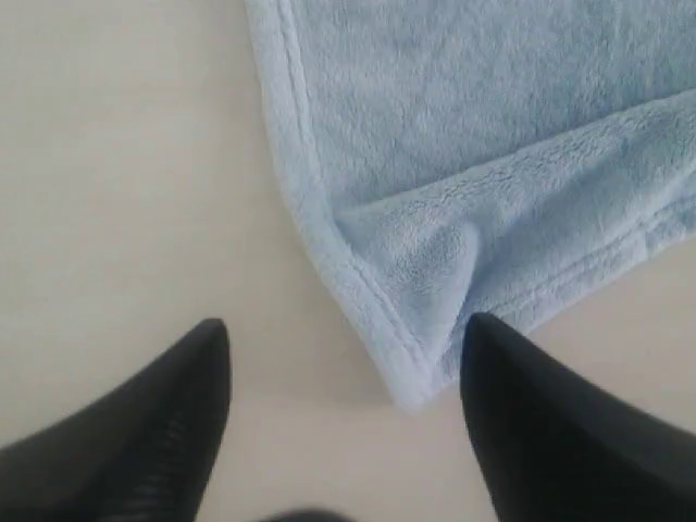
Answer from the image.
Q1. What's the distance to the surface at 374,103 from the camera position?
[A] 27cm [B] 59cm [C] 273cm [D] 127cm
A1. A

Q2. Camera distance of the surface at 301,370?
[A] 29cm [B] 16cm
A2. A

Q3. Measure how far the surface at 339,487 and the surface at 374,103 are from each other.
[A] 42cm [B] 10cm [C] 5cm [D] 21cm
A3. D

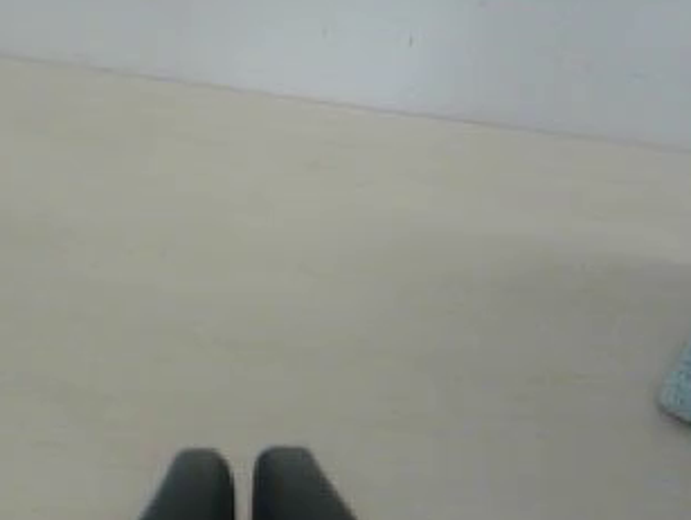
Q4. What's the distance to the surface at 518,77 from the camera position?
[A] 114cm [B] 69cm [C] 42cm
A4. B

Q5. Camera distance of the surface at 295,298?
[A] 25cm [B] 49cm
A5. B

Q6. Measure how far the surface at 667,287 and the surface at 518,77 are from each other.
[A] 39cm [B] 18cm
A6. B

